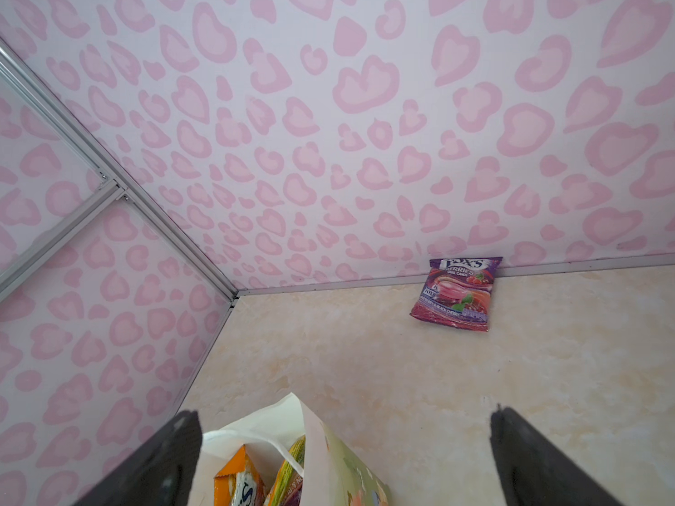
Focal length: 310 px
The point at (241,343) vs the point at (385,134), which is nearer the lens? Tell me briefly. The point at (385,134) is the nearer one.
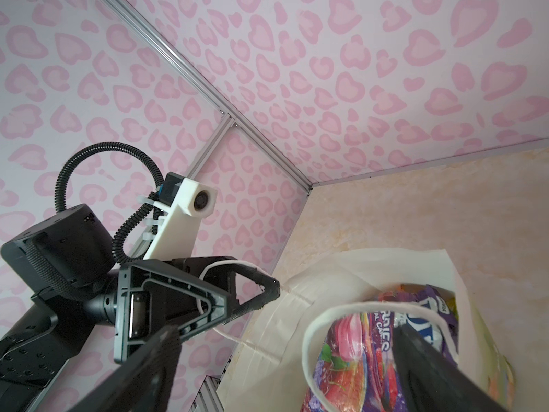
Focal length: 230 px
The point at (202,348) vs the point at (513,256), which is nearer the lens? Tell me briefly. The point at (513,256) is the nearer one.
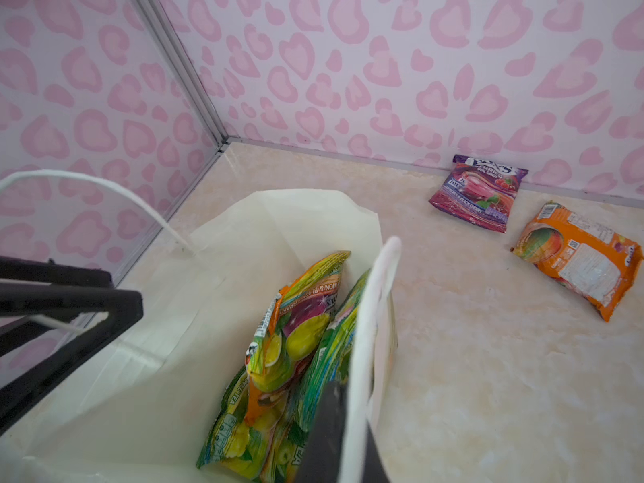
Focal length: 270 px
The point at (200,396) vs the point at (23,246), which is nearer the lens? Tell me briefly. The point at (200,396) is the nearer one.
